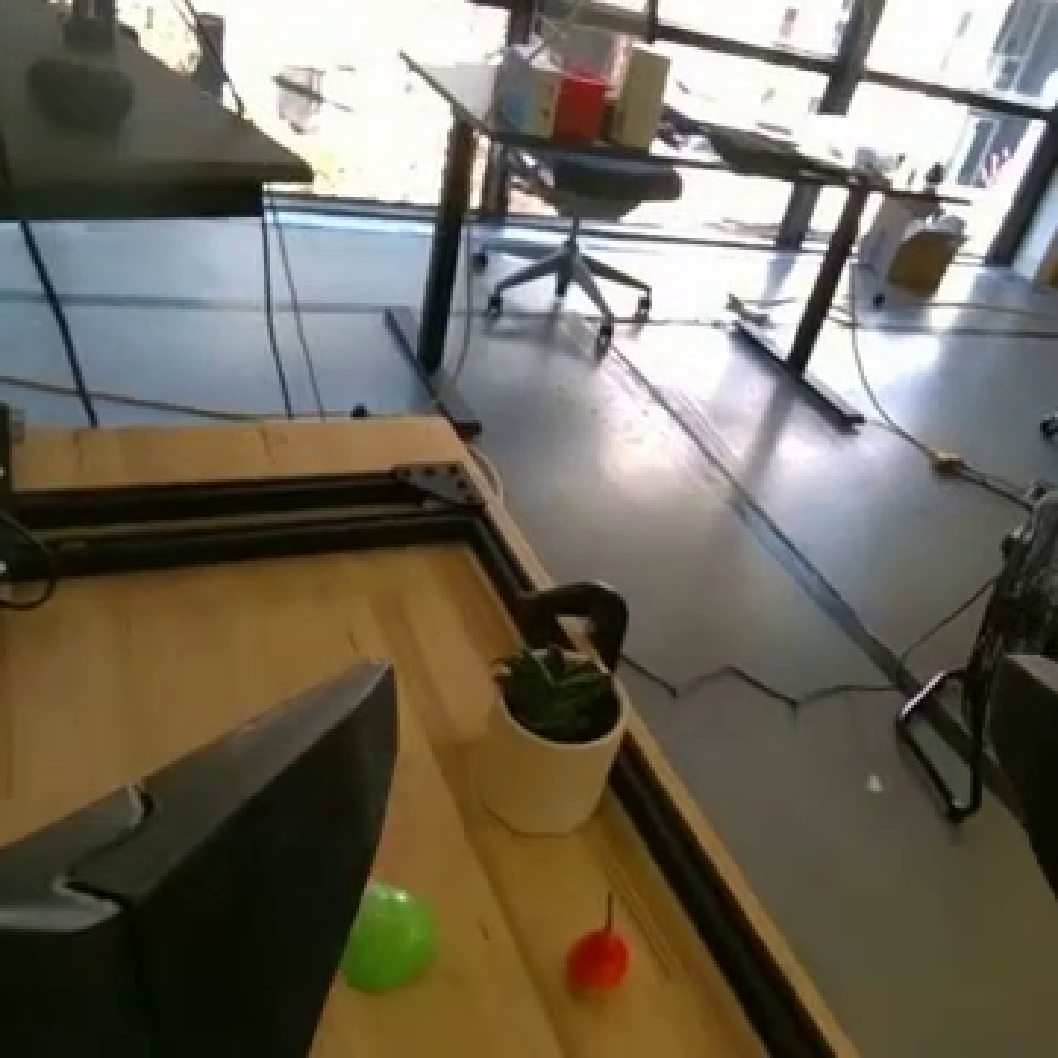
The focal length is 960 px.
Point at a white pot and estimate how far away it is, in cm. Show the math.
Position in the image: (536, 777)
Edges: (474, 764), (609, 767)
Span in the image = sqrt((609 - 474)^2 + (767 - 764)^2) = 135 px
Physical span: about 7.7 cm
Distance = focal length * physical span / span in the image = 960 * 7.7 / 135 = 54.8 cm
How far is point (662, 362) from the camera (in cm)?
331.5
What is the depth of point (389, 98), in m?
3.585
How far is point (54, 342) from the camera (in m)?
2.465
